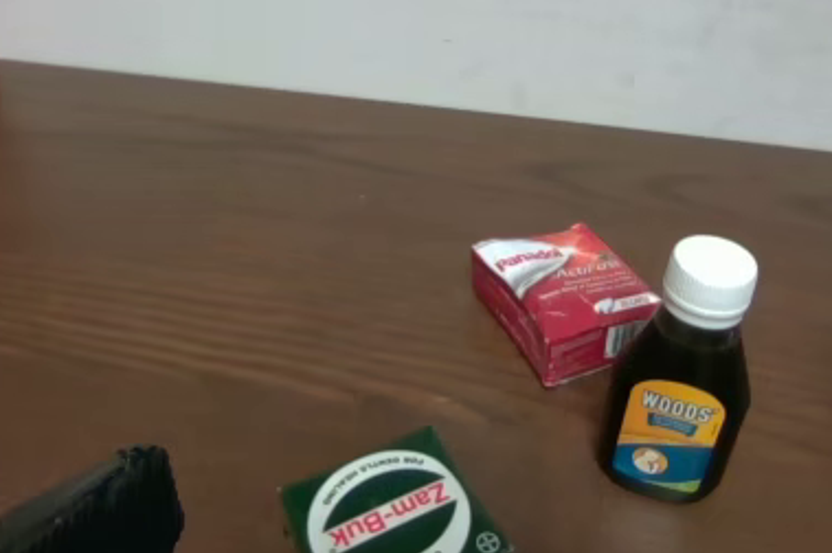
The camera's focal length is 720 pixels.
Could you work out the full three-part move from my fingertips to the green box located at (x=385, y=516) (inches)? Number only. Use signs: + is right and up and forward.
-1.5, -5.0, 4.2
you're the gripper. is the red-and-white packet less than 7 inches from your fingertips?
No.
